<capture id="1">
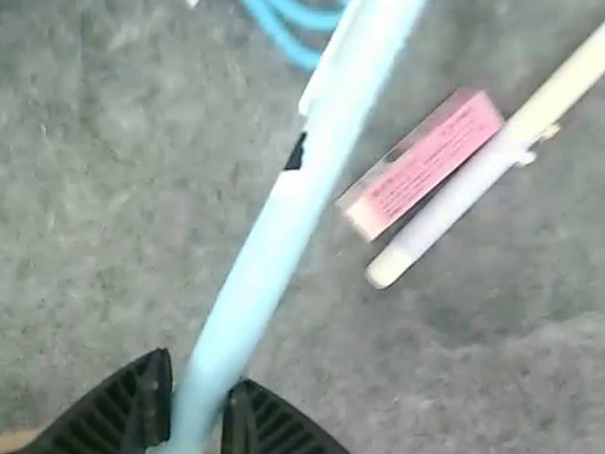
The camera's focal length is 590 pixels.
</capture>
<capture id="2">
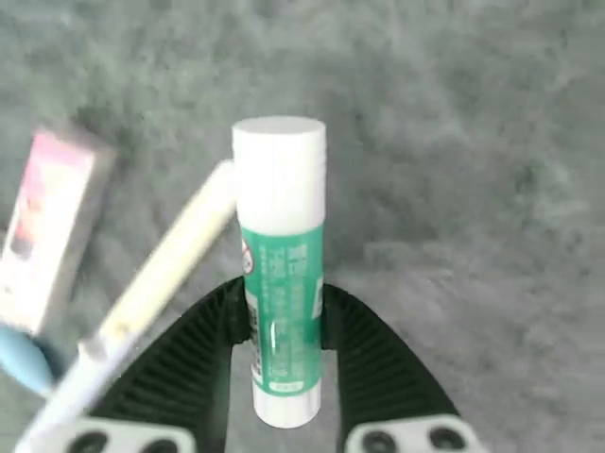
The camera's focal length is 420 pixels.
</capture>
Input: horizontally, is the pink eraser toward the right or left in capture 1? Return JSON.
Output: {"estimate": "right"}
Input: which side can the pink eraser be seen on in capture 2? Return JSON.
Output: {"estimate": "left"}
